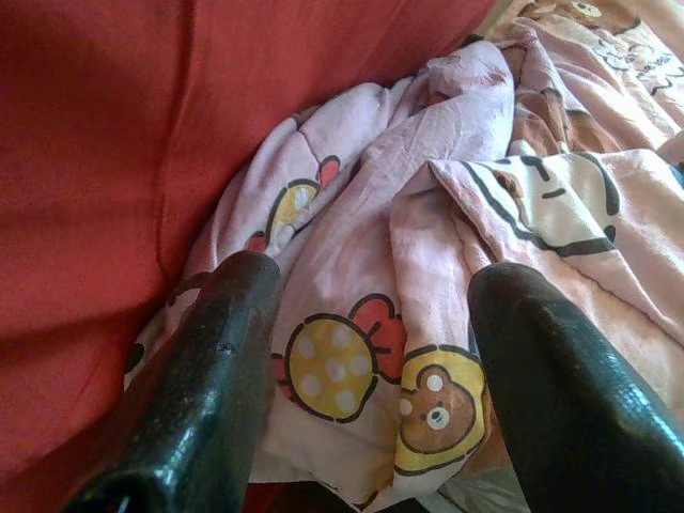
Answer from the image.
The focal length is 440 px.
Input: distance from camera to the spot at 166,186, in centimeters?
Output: The spot at 166,186 sits about 21.8 cm away.
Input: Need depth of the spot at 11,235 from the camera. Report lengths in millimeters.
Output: 142 mm from the camera.
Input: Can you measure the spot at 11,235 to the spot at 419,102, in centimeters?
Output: About 36.8 cm.
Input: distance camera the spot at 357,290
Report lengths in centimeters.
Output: About 28.2 cm from the camera.
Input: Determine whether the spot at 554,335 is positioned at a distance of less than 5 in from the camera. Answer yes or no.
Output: yes
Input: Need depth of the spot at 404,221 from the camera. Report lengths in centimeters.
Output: Somewhere near 30.1 cm.
